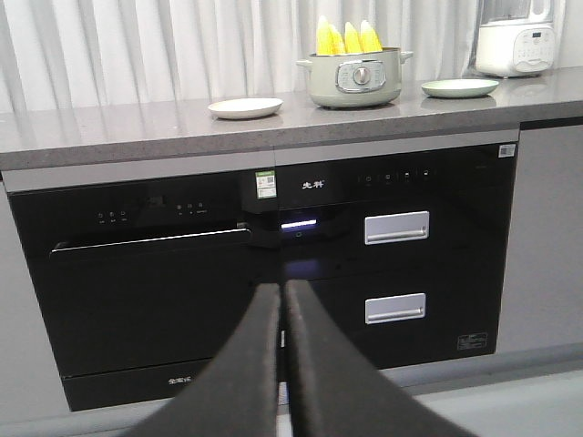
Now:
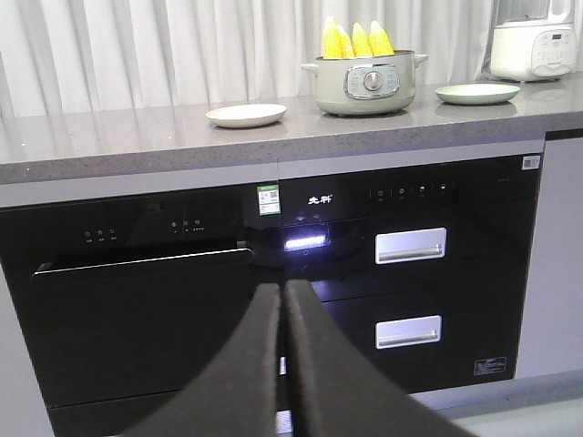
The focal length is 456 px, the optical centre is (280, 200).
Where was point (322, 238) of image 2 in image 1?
[314, 220]
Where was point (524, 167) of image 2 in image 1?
[500, 154]
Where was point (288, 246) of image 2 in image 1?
[283, 228]
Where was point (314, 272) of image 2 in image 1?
[308, 252]
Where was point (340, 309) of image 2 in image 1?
[332, 286]
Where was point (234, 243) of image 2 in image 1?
[234, 224]
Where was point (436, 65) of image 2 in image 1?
[425, 62]
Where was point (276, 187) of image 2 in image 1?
[272, 172]
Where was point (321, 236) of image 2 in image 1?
[313, 218]
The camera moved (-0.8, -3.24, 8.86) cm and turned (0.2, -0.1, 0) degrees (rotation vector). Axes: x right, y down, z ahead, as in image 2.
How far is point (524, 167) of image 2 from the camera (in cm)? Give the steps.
Match in image 1: (500, 154)
Lens distortion: small
Corrected for the turn = (500, 154) rotated by (-0.2, 0.1, 0) degrees = (501, 156)
Shift in x = 501 - 524 = -23 px
Pixels from centre = 501 - 280 = 221 px
Depth = (focal length · move right - pixels from centre · move ahead) / shift = (456 · (-0.8) - 221 · 8.86) / (-23) = (-364.8 - 1958.06) / (-23) = -2322.86 / (-23) = 101.0 cm
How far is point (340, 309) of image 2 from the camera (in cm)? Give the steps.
Match in image 1: (332, 286)
Lens distortion: small
Corrected for the turn = (332, 286) rotated by (-0.2, 0.1, 0) degrees = (333, 288)
Shift in y = 288 - 309 = -21 px
Pixels from centre = 288 - 200 = 88 px
Depth = (focal length · move down - pixels from centre · move ahead) / shift = (456 · (-3.24) - 88 · 8.86) / (-21) = (-1477.44 - 779.68) / (-21) = -2257.12 / (-21) = 107.5 cm
